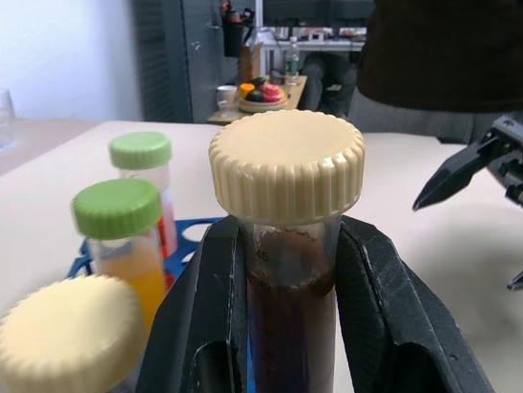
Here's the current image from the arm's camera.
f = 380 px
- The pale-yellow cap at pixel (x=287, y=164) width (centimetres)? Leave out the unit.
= 3.0
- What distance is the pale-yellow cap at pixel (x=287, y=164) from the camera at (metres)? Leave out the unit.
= 0.068
